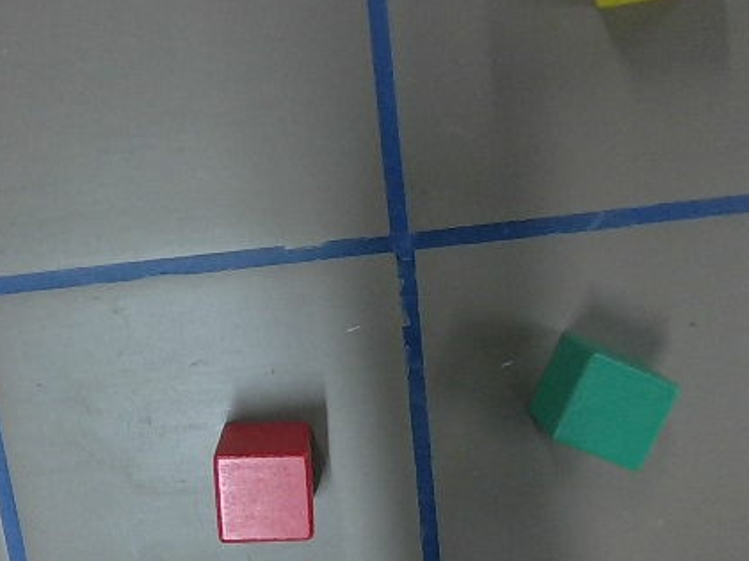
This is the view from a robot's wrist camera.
Prompt: open gripper how much for the red block?
Response: 4.8 cm

